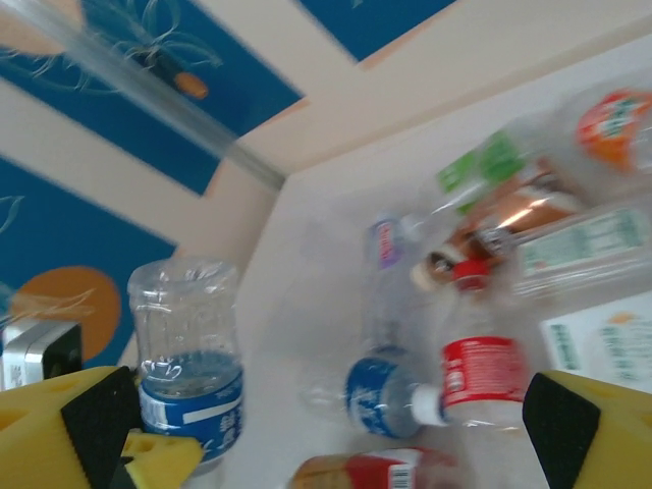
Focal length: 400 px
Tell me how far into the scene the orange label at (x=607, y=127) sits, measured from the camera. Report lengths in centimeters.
29.6 cm
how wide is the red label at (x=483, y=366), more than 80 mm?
No
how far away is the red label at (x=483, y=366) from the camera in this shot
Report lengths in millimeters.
276 mm
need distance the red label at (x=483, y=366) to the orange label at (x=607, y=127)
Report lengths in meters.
0.200 m
